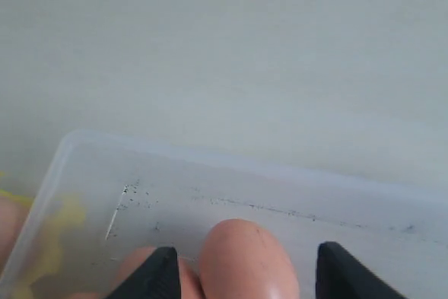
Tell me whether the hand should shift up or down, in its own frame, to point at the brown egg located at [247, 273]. Down
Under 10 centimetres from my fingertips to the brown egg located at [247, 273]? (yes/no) Yes
